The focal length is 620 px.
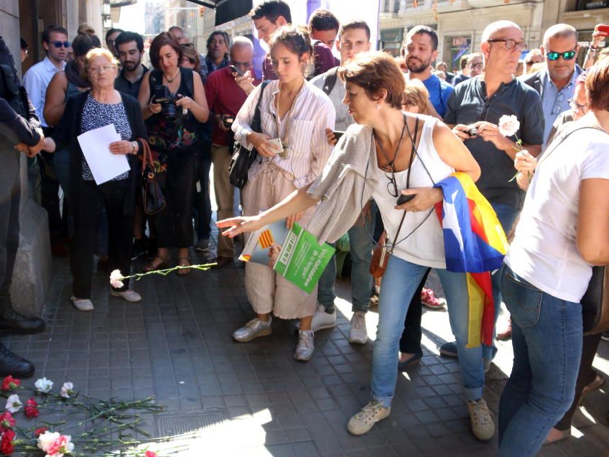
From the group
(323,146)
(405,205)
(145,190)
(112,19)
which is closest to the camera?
(405,205)

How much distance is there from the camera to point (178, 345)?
434 cm

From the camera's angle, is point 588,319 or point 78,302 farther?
point 78,302

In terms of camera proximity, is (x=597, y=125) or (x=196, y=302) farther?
(x=196, y=302)

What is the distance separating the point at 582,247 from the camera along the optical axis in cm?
235

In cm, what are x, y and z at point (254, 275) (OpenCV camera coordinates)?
(-36, 33, 438)

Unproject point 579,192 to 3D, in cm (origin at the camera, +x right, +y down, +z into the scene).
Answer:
(103, -13, 234)

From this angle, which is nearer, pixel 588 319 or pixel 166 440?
pixel 588 319

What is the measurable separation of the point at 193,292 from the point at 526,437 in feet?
10.9

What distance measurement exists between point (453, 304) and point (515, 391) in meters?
0.59

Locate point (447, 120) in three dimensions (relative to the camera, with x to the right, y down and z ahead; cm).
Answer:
(103, -78, 447)

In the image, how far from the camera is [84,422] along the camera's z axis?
3.24 m

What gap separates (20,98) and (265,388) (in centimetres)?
237

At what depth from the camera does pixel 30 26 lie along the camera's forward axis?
7.97 m

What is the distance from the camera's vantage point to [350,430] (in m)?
3.39

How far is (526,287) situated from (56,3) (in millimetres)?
7753

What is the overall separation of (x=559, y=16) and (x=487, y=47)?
26987 mm

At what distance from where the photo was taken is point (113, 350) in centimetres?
418

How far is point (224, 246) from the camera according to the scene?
6018 millimetres

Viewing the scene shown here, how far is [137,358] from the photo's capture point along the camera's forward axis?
409 cm

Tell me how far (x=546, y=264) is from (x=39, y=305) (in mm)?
3653

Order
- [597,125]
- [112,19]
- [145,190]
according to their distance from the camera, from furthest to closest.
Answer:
1. [112,19]
2. [145,190]
3. [597,125]

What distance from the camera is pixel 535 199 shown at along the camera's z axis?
8.51ft
